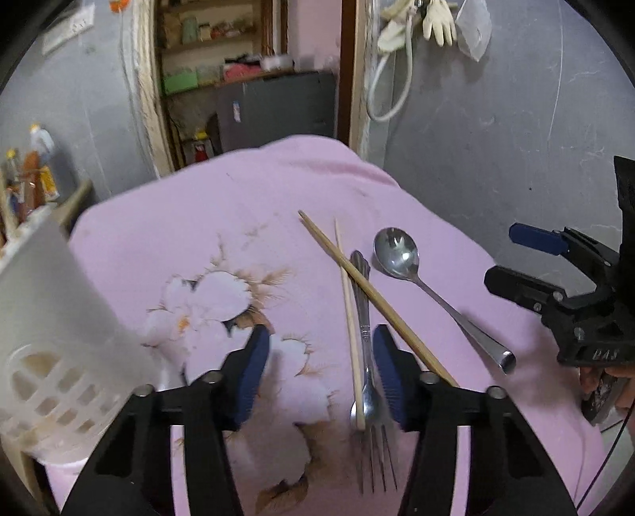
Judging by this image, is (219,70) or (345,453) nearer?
(345,453)

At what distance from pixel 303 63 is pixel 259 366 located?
5.606 feet

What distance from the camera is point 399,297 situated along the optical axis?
180 mm

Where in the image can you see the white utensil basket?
(47, 329)

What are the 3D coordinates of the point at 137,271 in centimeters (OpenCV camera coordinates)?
(-17.6, 0.3, 18.8)

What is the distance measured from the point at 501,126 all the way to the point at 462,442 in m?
0.750

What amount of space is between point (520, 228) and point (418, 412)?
19.0 centimetres

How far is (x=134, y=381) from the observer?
0.280ft

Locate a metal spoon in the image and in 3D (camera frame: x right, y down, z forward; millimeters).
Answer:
[428,293], at (87, 21, 179)

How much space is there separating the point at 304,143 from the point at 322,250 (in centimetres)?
24.2

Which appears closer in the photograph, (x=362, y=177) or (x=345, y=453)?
(x=345, y=453)

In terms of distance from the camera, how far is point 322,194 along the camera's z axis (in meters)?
0.277

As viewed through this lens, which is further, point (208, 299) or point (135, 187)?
point (135, 187)

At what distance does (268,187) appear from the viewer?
0.941ft

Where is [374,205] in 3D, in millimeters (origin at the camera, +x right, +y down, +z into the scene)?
(62, -70, 262)

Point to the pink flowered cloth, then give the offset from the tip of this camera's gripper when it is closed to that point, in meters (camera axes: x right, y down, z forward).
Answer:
[206,222], offset (-0.120, -0.083, 0.107)

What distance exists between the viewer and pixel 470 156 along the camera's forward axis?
0.599 metres

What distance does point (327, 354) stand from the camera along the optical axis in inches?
5.97

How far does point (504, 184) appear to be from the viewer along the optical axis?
0.533 metres

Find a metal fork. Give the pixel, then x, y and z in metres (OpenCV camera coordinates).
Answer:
(367, 381), at (0.030, 0.070, 0.138)

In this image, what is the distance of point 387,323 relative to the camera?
165 mm
